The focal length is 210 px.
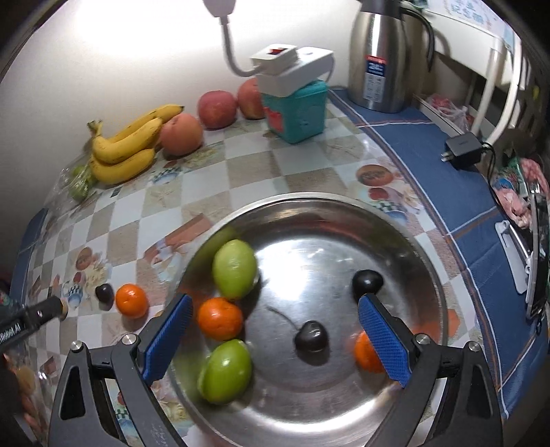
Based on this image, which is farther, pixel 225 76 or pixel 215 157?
pixel 225 76

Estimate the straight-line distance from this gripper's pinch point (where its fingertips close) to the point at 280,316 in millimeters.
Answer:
56

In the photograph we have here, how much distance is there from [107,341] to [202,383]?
15.5cm

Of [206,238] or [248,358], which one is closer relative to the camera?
[248,358]

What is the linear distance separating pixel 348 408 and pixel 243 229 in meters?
0.19

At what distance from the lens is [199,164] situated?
0.29 metres

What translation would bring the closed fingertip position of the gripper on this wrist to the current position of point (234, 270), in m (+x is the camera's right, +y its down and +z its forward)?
(-0.032, -0.010, 0.035)

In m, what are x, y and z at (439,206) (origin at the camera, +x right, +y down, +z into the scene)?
(0.213, -0.039, 0.207)

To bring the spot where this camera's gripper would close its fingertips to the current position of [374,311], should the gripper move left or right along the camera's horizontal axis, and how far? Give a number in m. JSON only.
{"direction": "right", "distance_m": 0.048}

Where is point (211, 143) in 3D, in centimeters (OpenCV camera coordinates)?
(-10.4, -15.4, 31.6)

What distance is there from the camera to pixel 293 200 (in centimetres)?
19.5

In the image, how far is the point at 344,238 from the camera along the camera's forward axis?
0.20 meters

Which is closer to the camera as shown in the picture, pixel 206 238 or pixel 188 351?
pixel 188 351

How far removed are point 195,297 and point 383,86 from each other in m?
0.45

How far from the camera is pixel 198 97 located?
340 millimetres

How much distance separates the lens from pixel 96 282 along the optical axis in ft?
0.69

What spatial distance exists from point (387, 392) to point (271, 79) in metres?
0.33

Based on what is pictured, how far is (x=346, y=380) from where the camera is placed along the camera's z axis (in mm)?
138

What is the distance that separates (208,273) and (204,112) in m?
0.28

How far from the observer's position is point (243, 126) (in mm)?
333

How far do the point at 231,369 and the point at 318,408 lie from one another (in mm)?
81

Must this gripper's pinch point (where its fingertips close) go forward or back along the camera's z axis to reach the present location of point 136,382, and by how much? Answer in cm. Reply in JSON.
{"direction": "back", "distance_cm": 8.5}

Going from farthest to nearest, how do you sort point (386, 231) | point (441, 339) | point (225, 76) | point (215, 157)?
point (225, 76) → point (215, 157) → point (386, 231) → point (441, 339)

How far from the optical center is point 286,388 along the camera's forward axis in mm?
142

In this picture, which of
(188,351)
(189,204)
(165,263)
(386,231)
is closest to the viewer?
(188,351)

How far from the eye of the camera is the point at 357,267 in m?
0.19

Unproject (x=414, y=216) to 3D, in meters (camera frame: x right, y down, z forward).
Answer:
(0.162, -0.024, 0.204)
